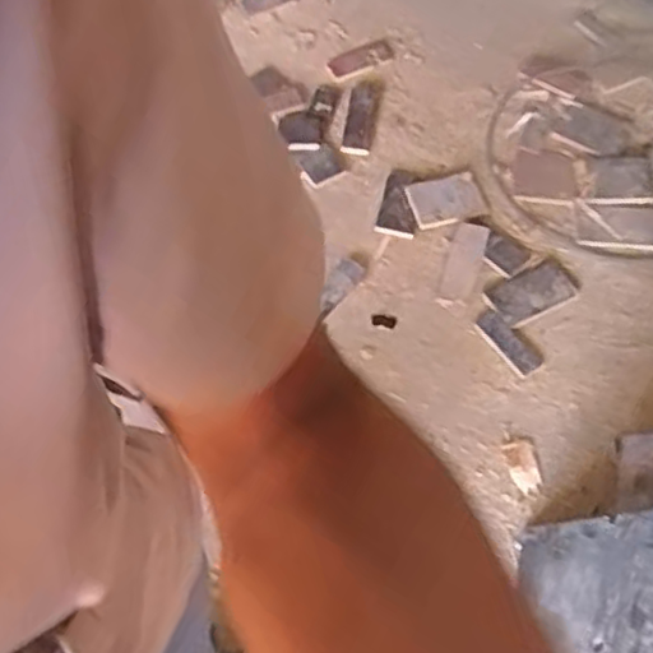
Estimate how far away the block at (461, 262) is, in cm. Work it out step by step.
Endpoints: (473, 224), (454, 302)
Physical size ≈ 17.3 cm
Size in pixels = √((473 − 454)² + (302 − 224)²) = 80 px
Focal length ≈ 830 px
Depth = focal length × physical size / size in pixels = 830 × 17.3 / 80 = 179.5 cm
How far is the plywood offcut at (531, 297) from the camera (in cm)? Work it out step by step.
Endpoints: (494, 309), (570, 272)
Physical size ≈ 17.5 cm
Size in pixels = √((570 − 494)² + (309 − 272)²) = 85 px
Depth = focal length × physical size / size in pixels = 830 × 17.5 / 85 = 170.9 cm
